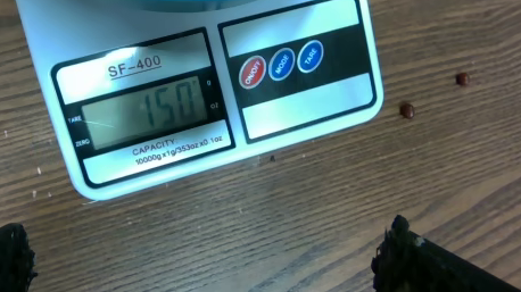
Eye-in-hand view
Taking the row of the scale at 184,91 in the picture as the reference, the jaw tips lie below it.
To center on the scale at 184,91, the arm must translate left.
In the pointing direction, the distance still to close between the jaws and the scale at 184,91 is 81 millimeters.
